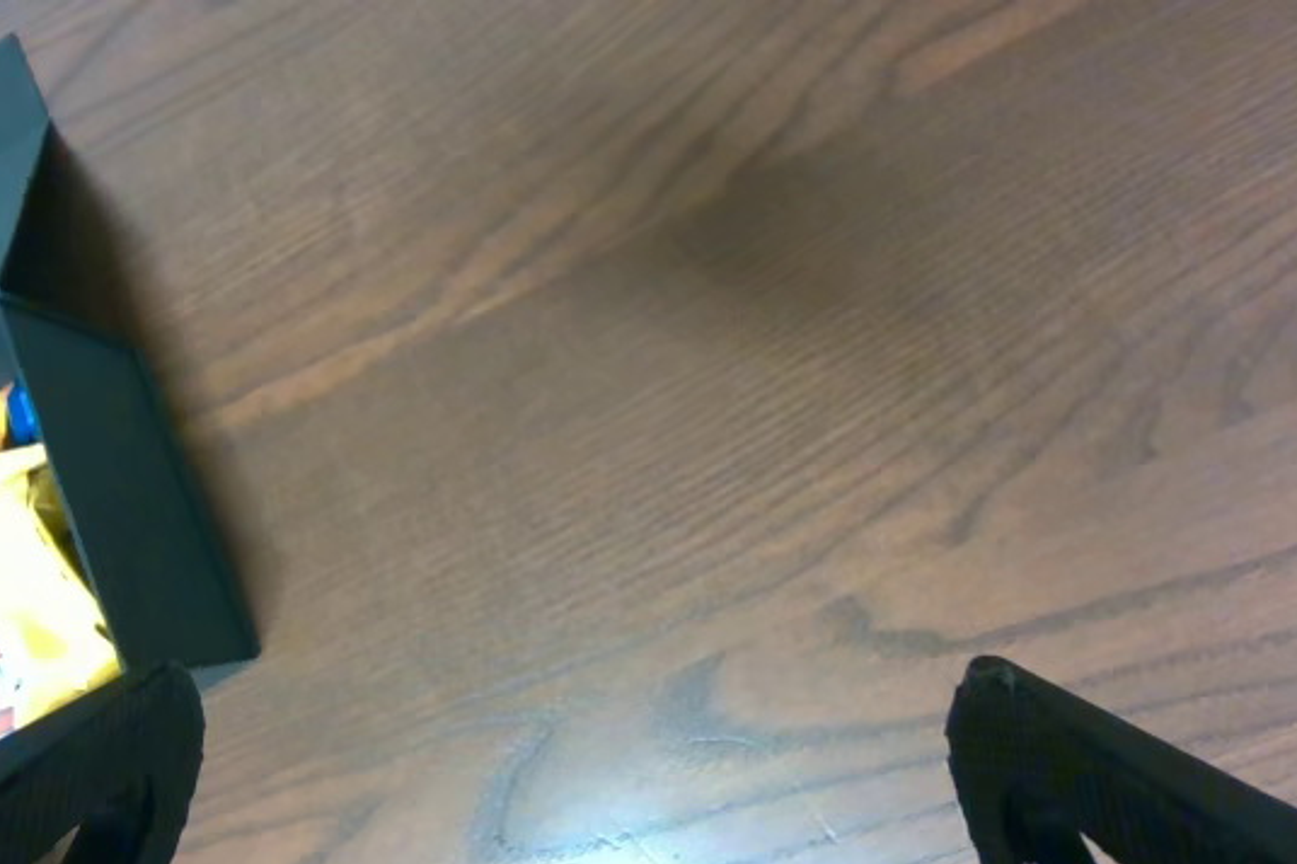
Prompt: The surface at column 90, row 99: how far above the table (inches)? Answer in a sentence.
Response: Measured up from the table, the surface at column 90, row 99 is at 0.0 inches.

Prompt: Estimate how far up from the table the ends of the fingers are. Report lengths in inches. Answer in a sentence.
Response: The fingertips are 9.2 inches off the table.

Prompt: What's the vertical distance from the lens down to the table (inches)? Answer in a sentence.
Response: The camera is 13.0 inches above the table.

